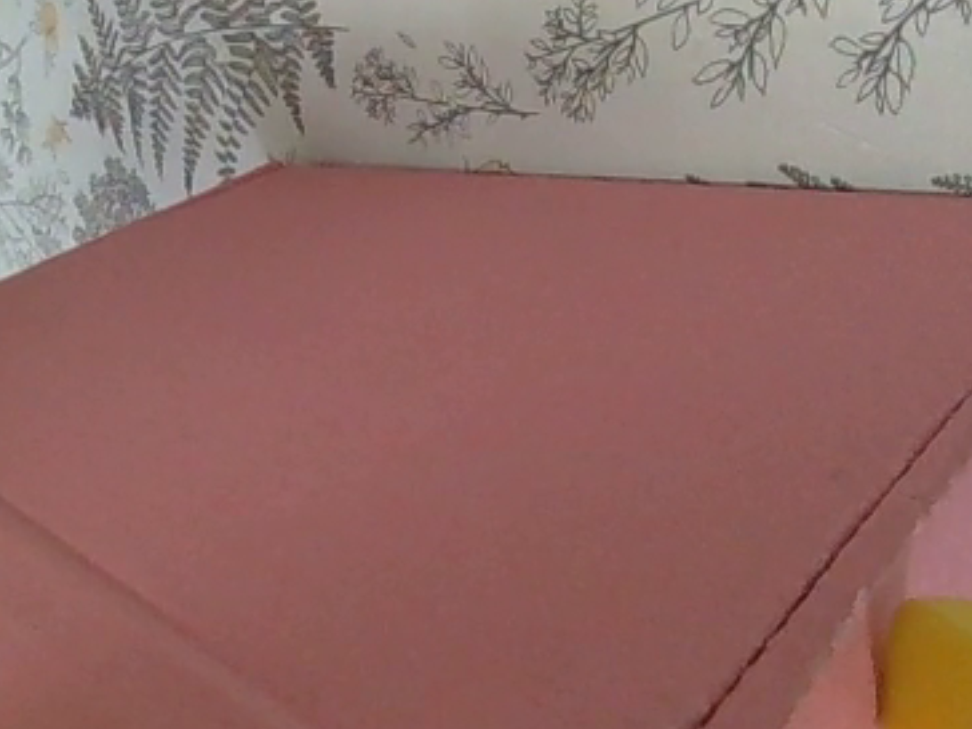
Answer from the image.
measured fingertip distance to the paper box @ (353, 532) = 2 centimetres
